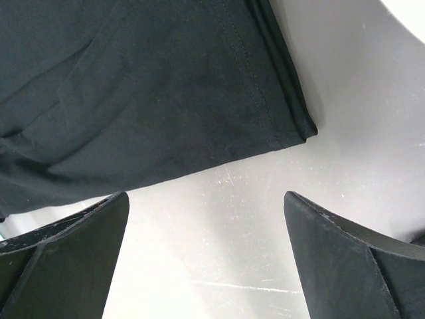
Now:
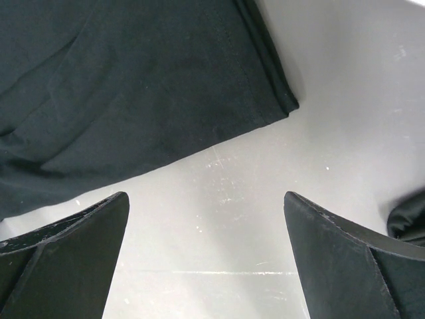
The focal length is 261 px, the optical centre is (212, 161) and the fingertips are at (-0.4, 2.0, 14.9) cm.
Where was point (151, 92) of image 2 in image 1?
[163, 105]
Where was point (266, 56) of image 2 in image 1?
[287, 81]
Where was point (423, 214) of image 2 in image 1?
out of view
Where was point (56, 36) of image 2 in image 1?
[67, 43]
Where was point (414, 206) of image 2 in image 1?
out of view
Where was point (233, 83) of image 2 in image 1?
[250, 105]
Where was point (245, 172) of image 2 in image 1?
[256, 191]
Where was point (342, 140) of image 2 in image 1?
[360, 169]
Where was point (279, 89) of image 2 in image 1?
[298, 115]
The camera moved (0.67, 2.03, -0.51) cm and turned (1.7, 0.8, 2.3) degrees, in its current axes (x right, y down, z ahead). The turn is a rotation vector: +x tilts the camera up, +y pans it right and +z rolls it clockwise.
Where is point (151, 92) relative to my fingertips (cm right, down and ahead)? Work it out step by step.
Same point in image 1: (163, 105)
Lens distortion: small
Without the rotation = (163, 105) rotated by (-1.7, -0.8, -2.3) degrees = (157, 115)
Parallax in y = 115 − 92 = 23 px
Pixels from centre = 115 − 161 = -46 px
Depth = (focal length × move down − pixels from centre × move ahead) / parallax = (261 × 2.03 − (-46) × (-0.51)) / 23 = (529.83 − 23.46) / 23 = 506.37 / 23 = 22.0 cm
Right of the camera = (x − centre x) × depth / focal length = (151 − 212) × 22.0 / 261 = -5.1 cm
Down from the camera = (y − centre y) × depth / focal length = (92 − 161) × 22.0 / 261 = -5.8 cm
Offset = (right, down, depth) − fingertips = (-5.1, -5.8, 22.0) − (-0.4, 2.0, 14.9) = (-4.7, -7.8, 7.1) cm
Would the fingertips close on that exact spot? no
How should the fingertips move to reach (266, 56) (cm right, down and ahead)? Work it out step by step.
Same point in image 1: (287, 81)
Lens distortion: small
Without the rotation = (287, 81) rotated by (-1.7, -0.8, -2.3) degrees = (279, 87)
Parallax in y = 87 − 56 = 31 px
Pixels from centre = 87 − 161 = -74 px
Depth = (focal length × move down − pixels from centre × move ahead) / parallax = (261 × 2.03 − (-74) × (-0.51)) / 31 = (529.83 − 37.74) / 31 = 492.09 / 31 = 15.9 cm
Right of the camera = (x − centre x) × depth / focal length = (266 − 212) × 15.9 / 261 = 3.3 cm
Down from the camera = (y − centre y) × depth / focal length = (56 − 161) × 15.9 / 261 = -6.4 cm
Offset = (right, down, depth) − fingertips = (3.3, -6.4, 15.9) − (-0.4, 2.0, 14.9) = (3.7, -8.4, 1.0) cm
Would the fingertips close on that exact spot? no
